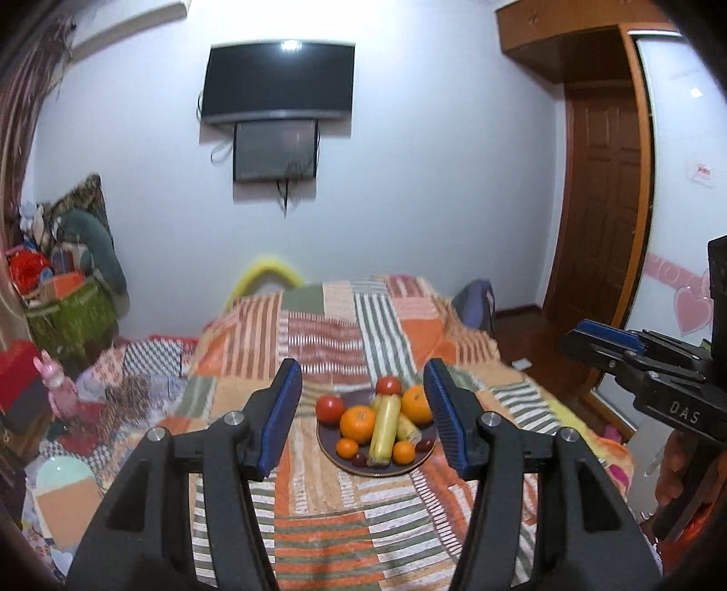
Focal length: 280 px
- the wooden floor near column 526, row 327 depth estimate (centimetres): 197
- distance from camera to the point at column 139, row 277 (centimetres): 116
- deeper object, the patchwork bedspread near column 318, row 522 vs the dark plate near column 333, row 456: dark plate
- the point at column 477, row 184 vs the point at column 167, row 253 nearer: point at column 167, row 253
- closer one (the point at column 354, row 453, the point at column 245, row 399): point at column 354, row 453
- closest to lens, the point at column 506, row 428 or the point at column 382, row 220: point at column 506, row 428
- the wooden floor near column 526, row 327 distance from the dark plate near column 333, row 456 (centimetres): 210
